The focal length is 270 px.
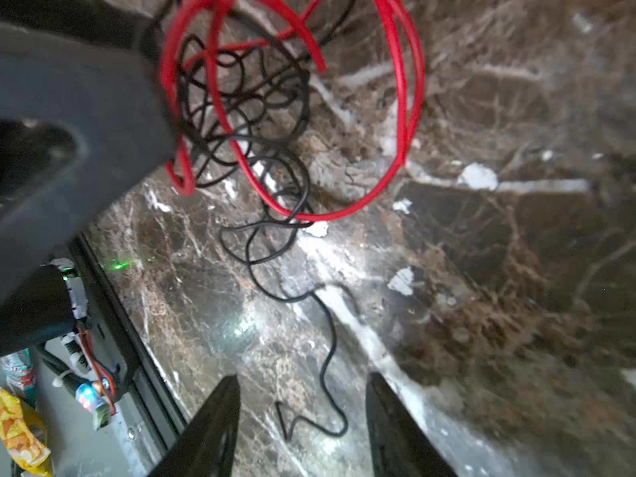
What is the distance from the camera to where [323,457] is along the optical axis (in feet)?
0.424

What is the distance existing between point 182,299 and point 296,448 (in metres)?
0.107

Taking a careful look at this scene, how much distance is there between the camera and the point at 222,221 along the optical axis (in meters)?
0.142

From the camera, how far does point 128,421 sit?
0.768 feet

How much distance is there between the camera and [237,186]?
0.132 metres

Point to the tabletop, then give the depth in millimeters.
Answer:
(499,289), 84 millimeters

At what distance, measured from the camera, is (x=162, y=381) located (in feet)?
0.660

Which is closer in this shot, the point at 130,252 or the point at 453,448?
the point at 453,448

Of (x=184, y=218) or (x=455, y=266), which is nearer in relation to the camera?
(x=455, y=266)

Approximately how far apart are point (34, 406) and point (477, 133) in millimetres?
696

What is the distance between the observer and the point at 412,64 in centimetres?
8.7

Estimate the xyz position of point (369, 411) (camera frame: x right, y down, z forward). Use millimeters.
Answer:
(17, 54, 91)

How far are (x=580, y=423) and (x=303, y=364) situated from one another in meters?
0.094

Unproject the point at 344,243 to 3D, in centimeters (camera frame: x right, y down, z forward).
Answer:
(1.0, 0.2, 10.8)

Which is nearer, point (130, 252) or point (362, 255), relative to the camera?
point (362, 255)

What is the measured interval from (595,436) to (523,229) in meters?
0.057

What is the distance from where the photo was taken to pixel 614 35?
6.6cm

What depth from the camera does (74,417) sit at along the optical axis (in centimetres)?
32.5
